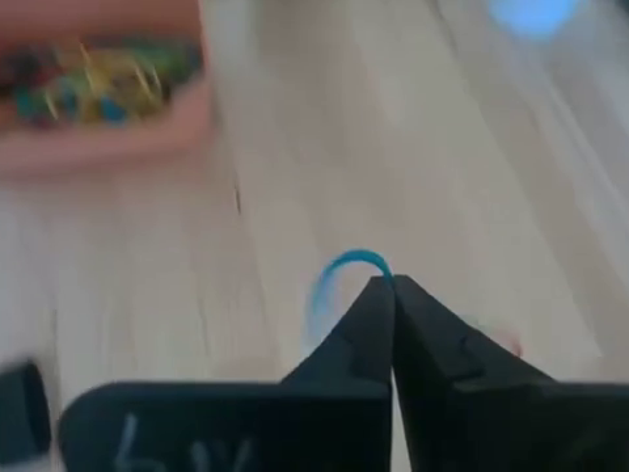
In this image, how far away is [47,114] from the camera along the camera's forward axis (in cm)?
33.5

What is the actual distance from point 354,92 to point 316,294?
0.198 m

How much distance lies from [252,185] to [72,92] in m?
0.150

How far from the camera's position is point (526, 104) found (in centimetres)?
40.6

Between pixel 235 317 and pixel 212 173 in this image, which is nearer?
pixel 235 317

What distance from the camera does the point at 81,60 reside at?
35.2 cm

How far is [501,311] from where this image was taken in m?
0.320

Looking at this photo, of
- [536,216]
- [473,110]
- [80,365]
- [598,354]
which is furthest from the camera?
[473,110]

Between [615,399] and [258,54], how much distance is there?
424 mm

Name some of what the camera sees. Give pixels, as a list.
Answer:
- blue band (345, 278)

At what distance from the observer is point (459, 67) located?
420 millimetres

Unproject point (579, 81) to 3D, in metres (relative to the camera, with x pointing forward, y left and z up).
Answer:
(0.423, -0.276, 0.160)

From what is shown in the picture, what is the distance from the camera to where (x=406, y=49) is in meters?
0.424

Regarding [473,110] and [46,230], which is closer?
[46,230]

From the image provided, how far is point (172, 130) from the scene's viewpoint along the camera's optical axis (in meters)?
0.323

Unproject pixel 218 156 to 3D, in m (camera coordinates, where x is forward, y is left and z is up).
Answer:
(0.358, 0.079, 0.066)

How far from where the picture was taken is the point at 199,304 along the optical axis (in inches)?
12.15

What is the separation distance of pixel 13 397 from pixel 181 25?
0.312 m
